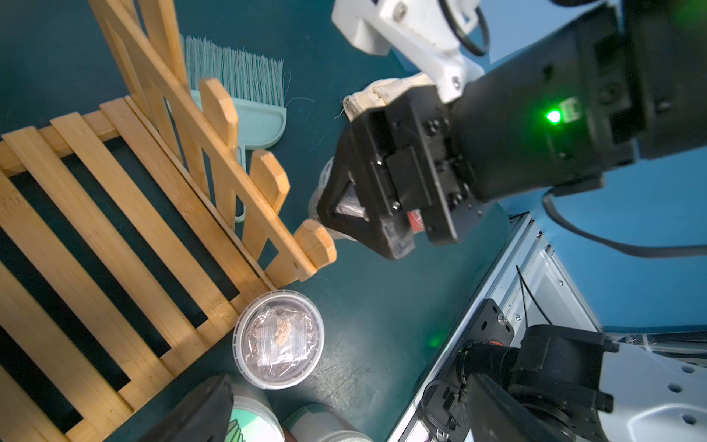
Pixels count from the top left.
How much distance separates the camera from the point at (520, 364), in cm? ~24.8 centimeters.
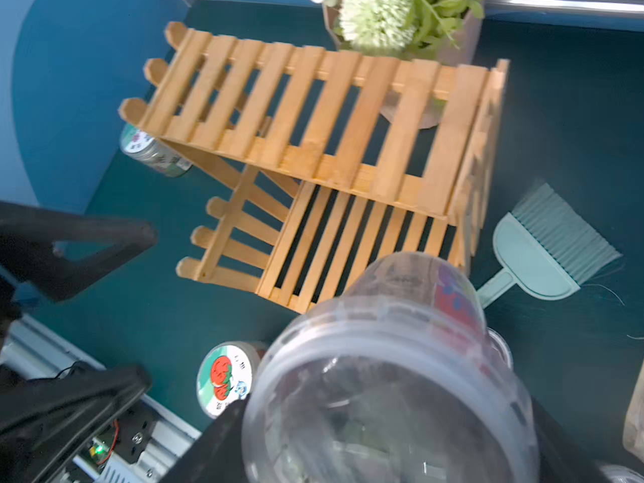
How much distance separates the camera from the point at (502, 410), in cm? ~6.4 centimeters.
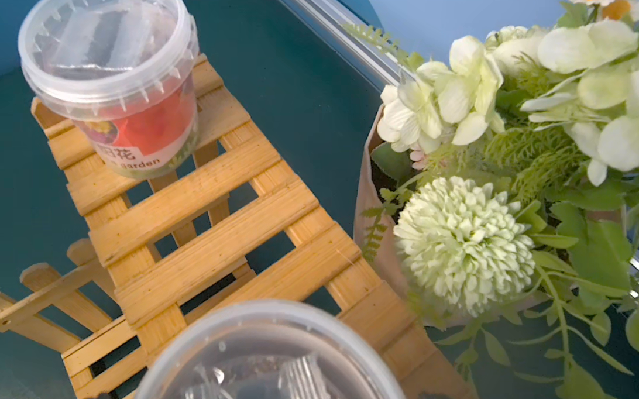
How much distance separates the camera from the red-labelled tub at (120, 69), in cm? ~13.8 centimeters.
